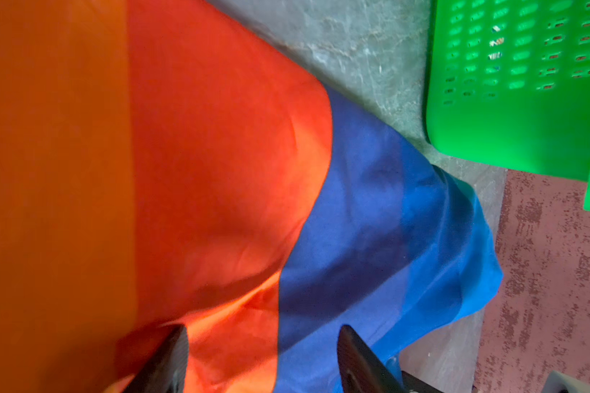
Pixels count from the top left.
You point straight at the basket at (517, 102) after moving 15.4 cm right and 7.3 cm up.
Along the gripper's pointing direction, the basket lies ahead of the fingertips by 9.1 cm.
